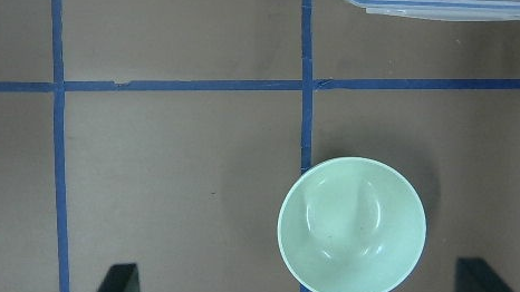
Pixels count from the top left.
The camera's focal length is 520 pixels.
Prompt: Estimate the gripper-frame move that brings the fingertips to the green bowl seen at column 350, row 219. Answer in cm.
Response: The gripper should go 8.3 cm right, 11.6 cm down and 35.2 cm forward.

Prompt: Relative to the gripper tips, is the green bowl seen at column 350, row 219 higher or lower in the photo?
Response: The green bowl seen at column 350, row 219 is higher in the photo.

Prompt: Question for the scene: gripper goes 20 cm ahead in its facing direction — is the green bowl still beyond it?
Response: Yes.

